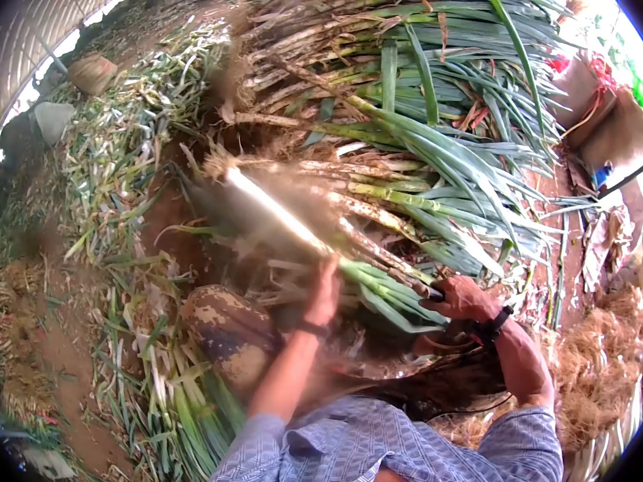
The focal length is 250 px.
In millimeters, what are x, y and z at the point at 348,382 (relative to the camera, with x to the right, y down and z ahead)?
(60, 303, 465)

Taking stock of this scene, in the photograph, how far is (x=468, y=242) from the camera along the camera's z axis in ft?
1.602

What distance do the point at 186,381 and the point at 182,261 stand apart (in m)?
0.477

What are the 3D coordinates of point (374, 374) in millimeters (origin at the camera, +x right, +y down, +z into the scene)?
(191, 475, 770)

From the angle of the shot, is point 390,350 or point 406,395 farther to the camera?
point 390,350

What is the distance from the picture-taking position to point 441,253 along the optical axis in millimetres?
556

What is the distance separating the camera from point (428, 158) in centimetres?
46.8

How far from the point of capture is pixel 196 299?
382mm

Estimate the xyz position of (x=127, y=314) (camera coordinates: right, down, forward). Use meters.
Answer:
(-0.781, 0.309, 0.738)

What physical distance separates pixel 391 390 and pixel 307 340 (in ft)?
0.681

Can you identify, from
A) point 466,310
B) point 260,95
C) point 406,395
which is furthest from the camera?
point 260,95

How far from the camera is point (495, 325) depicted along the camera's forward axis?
322 mm

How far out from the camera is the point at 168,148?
1.034 meters

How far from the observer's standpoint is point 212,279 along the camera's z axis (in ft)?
2.901

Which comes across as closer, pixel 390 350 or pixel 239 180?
pixel 239 180

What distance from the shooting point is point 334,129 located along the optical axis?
53.1 centimetres

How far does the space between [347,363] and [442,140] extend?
2.324 feet

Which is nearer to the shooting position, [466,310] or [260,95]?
[466,310]

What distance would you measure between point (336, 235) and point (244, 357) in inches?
12.05

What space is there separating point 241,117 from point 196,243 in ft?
1.848

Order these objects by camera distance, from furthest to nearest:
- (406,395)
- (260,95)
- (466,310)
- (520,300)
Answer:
(520,300)
(260,95)
(406,395)
(466,310)

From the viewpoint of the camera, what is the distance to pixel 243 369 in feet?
1.288

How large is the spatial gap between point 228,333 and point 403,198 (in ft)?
1.454
